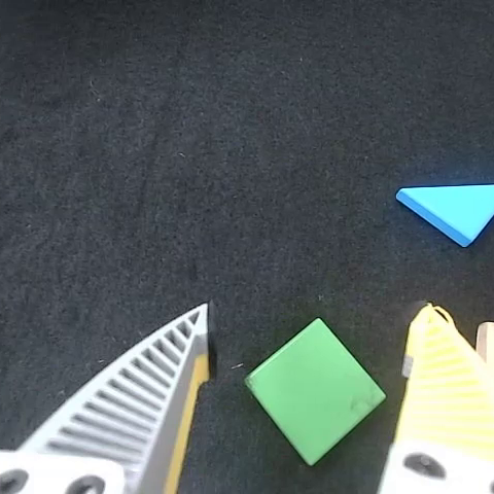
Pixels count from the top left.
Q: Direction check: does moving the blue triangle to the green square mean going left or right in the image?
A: left
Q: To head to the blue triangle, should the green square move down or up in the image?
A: up
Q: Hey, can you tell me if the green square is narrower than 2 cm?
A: No.
